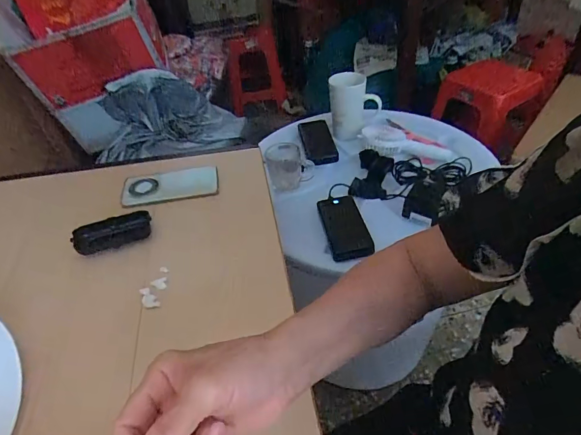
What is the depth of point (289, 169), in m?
0.788
